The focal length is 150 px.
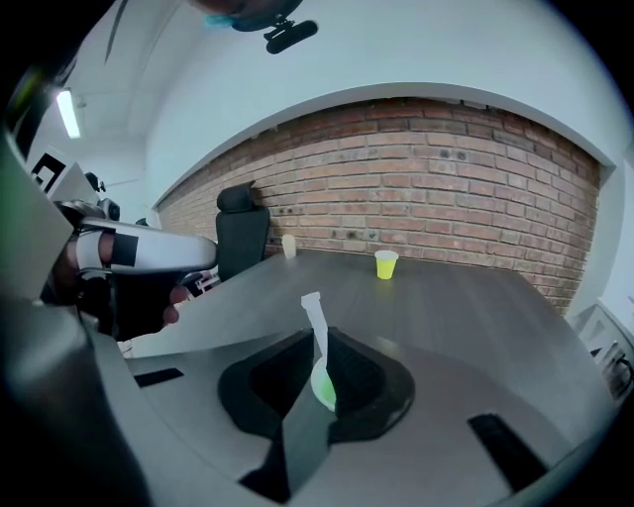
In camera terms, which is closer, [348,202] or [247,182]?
[348,202]

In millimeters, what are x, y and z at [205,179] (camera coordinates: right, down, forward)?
(-932, -614, 1003)

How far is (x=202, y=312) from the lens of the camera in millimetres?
338

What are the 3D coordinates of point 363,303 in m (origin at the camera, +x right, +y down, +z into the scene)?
(0.110, 0.122, 0.349)

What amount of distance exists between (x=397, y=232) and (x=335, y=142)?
0.455 metres

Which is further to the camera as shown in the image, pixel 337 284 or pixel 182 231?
pixel 182 231

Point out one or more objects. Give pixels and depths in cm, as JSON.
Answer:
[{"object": "brick wall", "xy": [437, 189], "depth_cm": 44.5}, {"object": "yellow cup", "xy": [387, 264], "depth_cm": 41.6}, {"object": "pale cup", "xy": [288, 247], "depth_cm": 66.2}]

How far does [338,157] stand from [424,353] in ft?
2.245

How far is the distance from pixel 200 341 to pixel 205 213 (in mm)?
1291

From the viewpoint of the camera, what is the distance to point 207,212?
1.120 metres

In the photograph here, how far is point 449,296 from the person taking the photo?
0.319 meters

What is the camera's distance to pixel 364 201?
1.907 feet

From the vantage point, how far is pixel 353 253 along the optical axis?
26.37 inches

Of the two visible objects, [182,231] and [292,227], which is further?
[182,231]

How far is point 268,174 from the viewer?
2.410 ft

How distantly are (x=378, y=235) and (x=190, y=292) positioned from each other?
1.141m

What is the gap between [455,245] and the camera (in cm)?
47.0

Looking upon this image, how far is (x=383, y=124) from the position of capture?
1.448 feet
